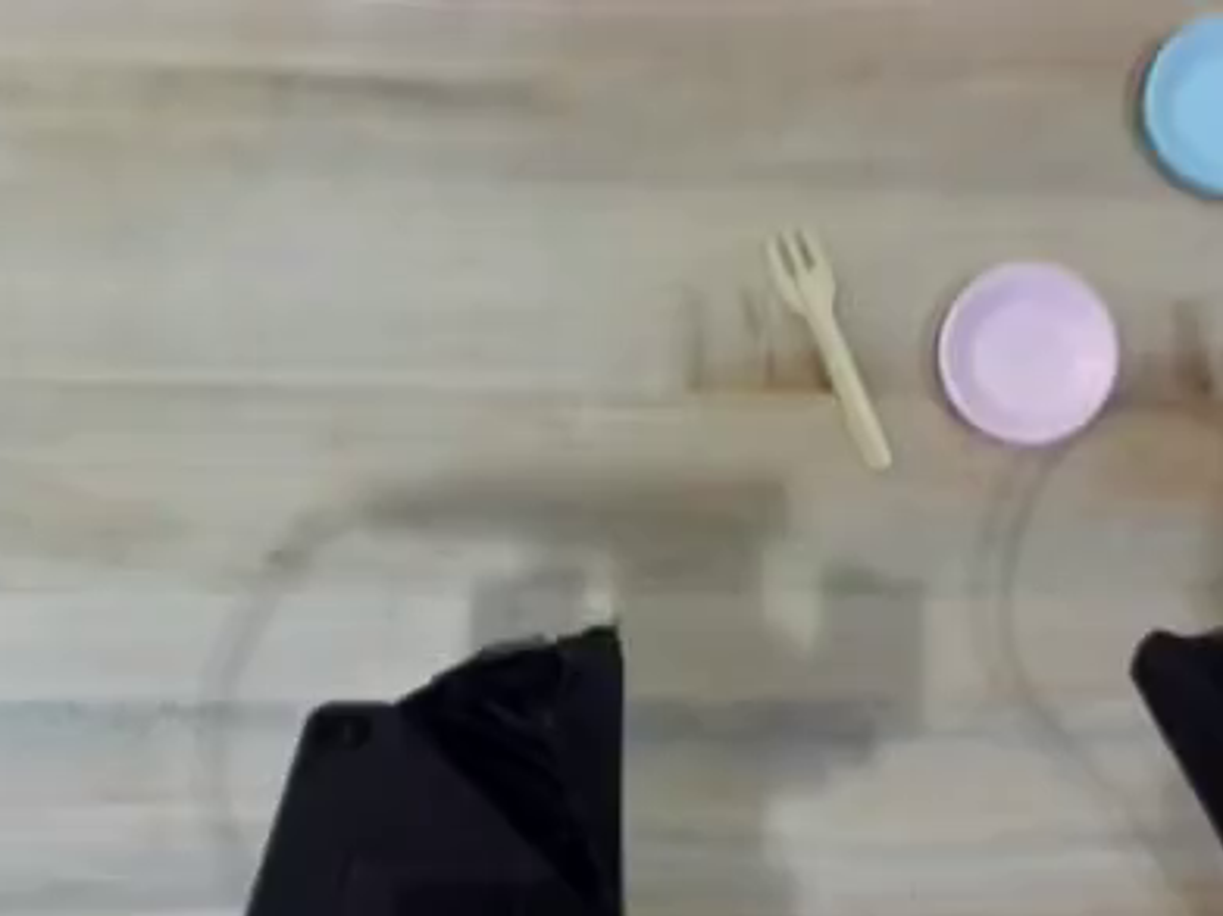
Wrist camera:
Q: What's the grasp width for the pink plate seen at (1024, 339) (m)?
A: 0.079 m
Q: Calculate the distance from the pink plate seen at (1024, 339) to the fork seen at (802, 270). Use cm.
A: 10.3 cm
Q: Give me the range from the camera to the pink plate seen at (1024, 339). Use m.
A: 0.502 m
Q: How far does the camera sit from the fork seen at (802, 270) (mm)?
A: 500 mm
